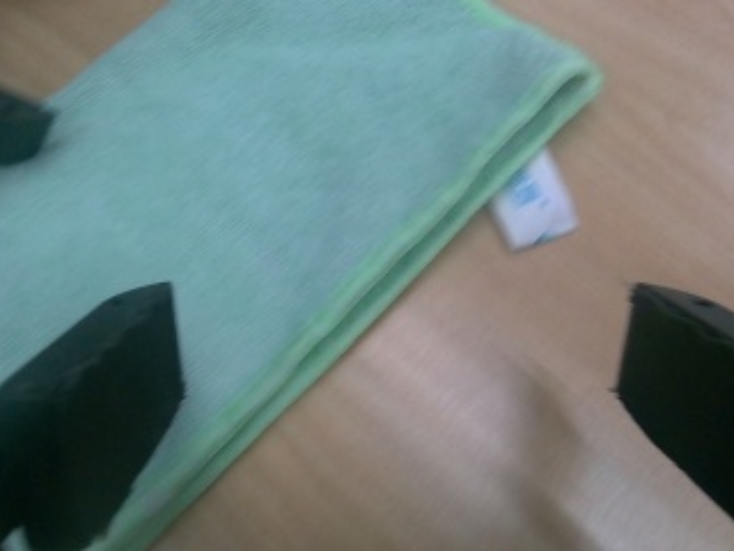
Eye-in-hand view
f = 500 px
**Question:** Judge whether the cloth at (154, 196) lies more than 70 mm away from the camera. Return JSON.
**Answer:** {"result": true}

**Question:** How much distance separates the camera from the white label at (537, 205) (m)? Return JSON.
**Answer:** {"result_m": 0.140}

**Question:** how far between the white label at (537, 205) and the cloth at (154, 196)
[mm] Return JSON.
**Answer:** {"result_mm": 108}

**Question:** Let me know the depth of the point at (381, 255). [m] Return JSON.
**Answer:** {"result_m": 0.125}

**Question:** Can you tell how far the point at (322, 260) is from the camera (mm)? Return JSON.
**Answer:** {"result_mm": 129}

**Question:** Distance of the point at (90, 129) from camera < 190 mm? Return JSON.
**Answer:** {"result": true}

